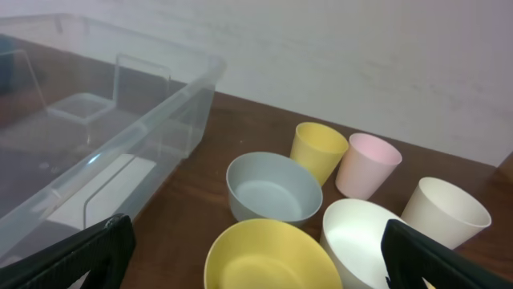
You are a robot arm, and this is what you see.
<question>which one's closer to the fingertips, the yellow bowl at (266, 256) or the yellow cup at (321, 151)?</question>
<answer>the yellow bowl</answer>
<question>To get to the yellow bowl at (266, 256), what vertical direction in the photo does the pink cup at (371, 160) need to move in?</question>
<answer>down</answer>
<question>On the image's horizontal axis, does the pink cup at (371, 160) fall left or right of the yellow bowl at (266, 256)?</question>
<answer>right</answer>
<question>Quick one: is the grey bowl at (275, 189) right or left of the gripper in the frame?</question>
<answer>right</answer>
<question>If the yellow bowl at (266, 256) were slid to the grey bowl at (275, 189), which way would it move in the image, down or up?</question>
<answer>up</answer>
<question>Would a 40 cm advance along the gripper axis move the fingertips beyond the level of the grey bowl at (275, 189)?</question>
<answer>yes</answer>
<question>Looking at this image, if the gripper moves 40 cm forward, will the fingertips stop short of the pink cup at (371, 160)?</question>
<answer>no</answer>
